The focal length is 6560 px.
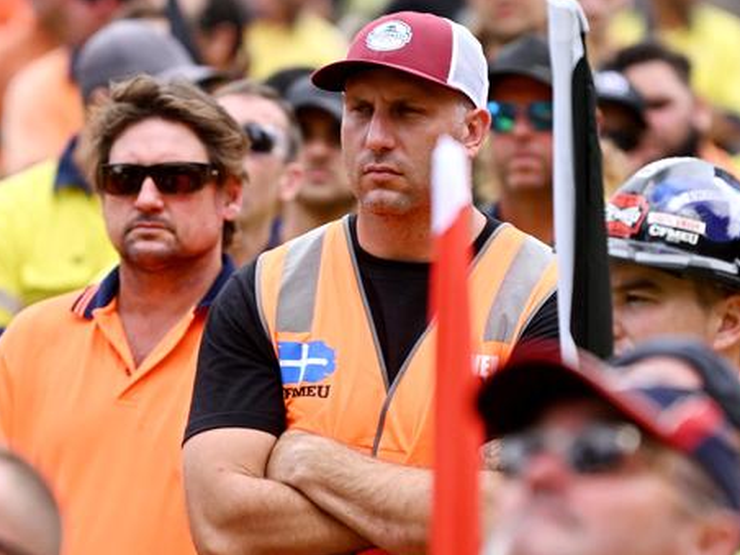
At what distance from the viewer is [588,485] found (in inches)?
360

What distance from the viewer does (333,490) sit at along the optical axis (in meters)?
14.0

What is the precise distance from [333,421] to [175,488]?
4.76 feet

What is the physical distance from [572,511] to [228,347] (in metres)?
5.58

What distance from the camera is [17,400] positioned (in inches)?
646

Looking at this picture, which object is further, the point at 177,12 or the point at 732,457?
the point at 177,12

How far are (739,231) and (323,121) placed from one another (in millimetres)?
7518

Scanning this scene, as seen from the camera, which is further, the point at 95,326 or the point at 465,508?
the point at 95,326

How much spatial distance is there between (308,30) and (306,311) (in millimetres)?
20875

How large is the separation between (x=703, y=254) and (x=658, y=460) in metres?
4.78

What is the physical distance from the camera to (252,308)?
48.1 feet

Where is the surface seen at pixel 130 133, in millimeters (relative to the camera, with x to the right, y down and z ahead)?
(-599, -360, 16397)

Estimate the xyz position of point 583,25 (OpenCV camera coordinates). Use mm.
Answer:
(433, -511, 13287)

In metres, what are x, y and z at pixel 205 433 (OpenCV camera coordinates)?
(-0.36, 0.34, 14.43)

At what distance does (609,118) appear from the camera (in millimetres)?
21292

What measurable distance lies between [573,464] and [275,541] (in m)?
4.95

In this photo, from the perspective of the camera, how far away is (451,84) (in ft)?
48.6

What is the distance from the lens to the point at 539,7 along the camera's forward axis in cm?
2483

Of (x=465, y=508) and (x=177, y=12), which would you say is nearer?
(x=465, y=508)

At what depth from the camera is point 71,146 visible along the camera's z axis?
20088mm

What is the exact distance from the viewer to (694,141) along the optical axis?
75.4 ft

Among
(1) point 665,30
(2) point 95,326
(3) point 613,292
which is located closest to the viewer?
(3) point 613,292

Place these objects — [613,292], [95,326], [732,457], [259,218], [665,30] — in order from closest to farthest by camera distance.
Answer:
[732,457], [613,292], [95,326], [259,218], [665,30]
